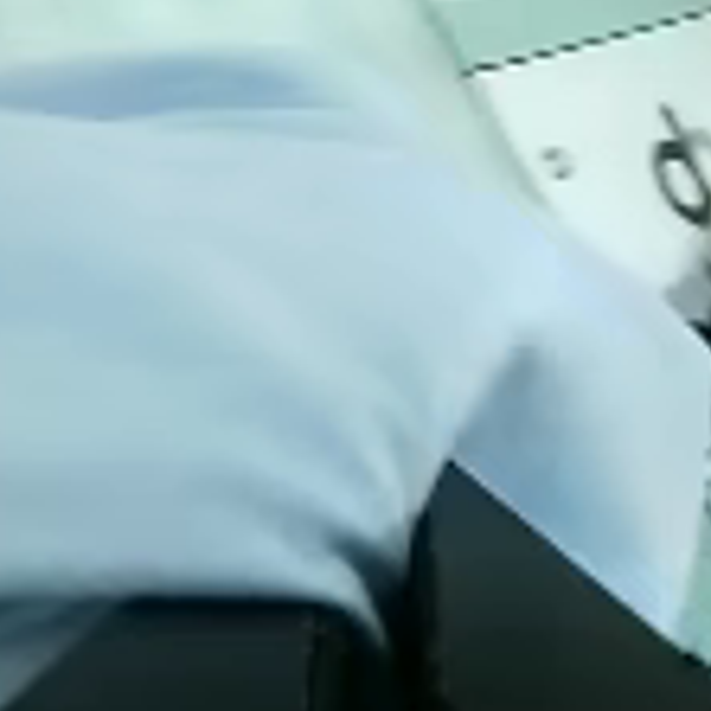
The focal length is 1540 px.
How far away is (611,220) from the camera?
0.90m

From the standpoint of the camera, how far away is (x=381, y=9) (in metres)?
0.83

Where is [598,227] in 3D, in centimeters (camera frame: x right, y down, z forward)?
(14.0, -7.4, 88.3)

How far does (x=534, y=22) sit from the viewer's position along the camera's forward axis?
3.056 ft

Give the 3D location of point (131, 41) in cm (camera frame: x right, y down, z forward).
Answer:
(-10.1, -14.2, 69.2)

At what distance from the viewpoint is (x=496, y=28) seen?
2.949ft

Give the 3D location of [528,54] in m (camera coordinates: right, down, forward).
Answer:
(0.103, -0.180, 0.910)

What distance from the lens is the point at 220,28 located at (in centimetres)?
73.6

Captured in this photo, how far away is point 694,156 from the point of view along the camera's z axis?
99.0 cm

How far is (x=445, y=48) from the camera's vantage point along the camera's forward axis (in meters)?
0.85

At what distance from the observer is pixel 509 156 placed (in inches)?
33.47

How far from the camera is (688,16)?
107.4 centimetres
